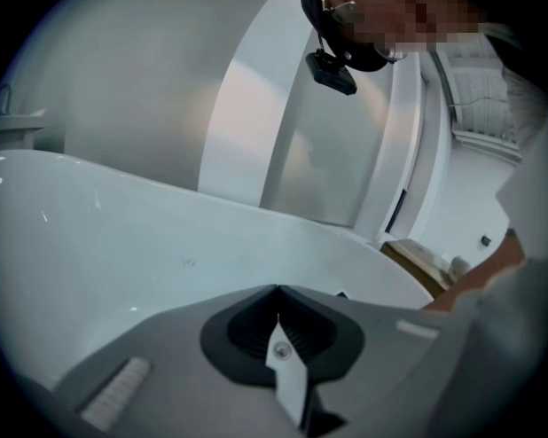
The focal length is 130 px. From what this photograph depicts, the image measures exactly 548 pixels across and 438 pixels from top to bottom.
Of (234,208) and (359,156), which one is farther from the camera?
(359,156)

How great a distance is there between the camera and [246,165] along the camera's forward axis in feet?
1.243

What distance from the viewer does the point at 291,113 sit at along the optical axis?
495 mm

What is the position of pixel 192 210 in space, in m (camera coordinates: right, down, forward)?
(-0.215, -0.023, 0.321)

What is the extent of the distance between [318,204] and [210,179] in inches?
23.33

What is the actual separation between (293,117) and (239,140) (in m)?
0.337

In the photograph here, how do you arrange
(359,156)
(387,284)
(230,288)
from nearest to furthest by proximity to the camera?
1. (387,284)
2. (230,288)
3. (359,156)

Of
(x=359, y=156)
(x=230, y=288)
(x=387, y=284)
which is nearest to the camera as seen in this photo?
(x=387, y=284)

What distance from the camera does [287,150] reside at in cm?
56.4

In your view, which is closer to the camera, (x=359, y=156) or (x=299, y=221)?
(x=299, y=221)

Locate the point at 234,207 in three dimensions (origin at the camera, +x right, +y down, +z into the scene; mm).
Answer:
(-110, -33, 361)

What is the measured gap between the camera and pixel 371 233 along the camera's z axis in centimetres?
84.0

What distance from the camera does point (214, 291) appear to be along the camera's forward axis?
0.393 metres

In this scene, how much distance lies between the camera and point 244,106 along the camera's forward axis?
0.306 m

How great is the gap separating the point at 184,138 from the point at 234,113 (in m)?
0.249

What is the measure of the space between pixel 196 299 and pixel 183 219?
0.270 metres

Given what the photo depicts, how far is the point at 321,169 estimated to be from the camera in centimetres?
66.3

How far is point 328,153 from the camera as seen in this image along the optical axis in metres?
0.638

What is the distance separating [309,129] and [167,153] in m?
0.618

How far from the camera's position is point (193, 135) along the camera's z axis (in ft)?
1.356

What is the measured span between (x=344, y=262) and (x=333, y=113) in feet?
2.364

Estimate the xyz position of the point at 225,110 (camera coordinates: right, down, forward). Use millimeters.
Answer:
(-132, -298, 294)
